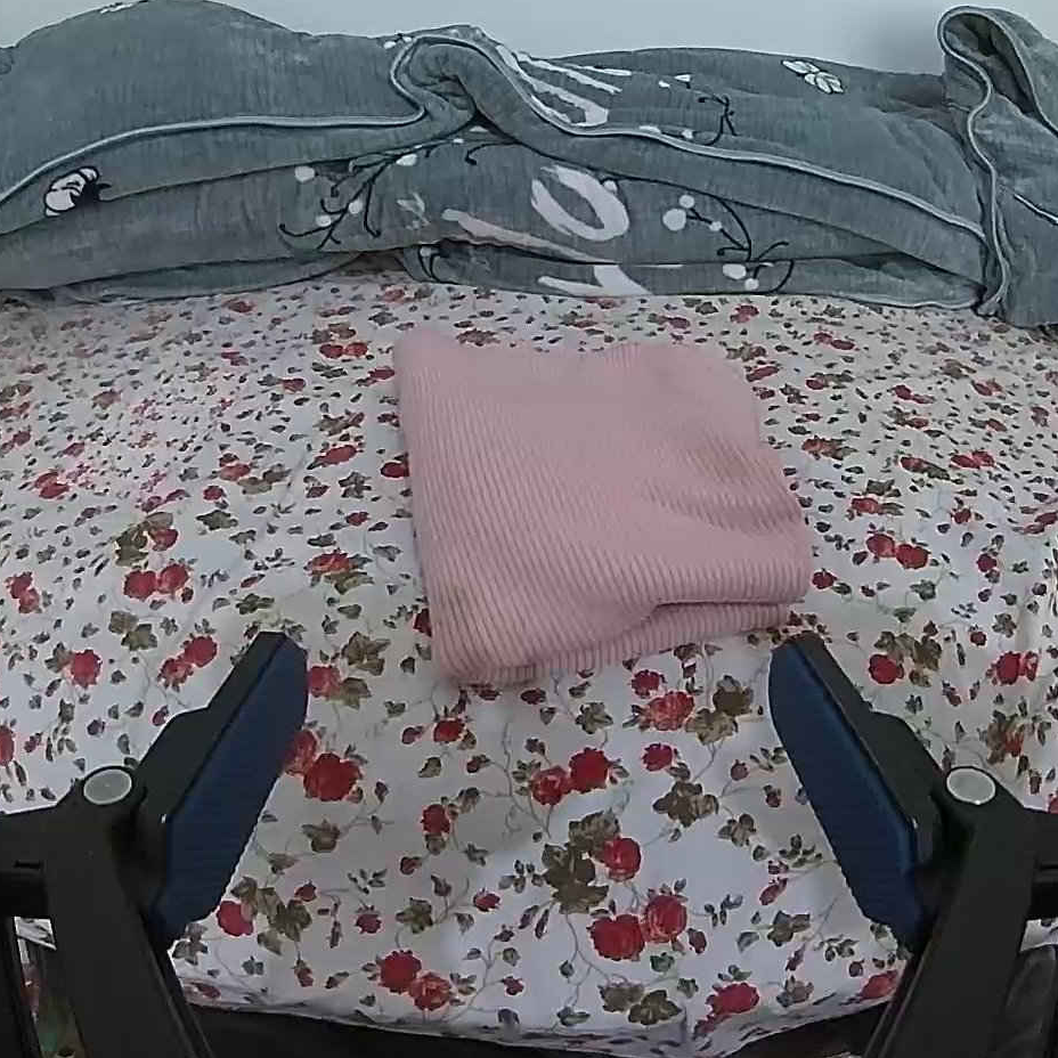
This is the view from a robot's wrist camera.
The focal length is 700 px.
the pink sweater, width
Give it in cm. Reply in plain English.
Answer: I'd estimate 19.1 centimetres.
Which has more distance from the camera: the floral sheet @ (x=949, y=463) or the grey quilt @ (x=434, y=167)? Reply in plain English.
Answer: Probably the grey quilt.
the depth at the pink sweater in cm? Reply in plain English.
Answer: Close to 33.7 centimetres.
